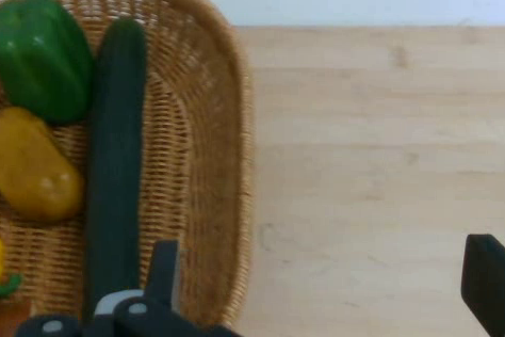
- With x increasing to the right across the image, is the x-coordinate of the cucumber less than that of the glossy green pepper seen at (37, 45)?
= no
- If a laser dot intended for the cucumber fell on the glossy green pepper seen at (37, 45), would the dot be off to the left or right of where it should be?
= left
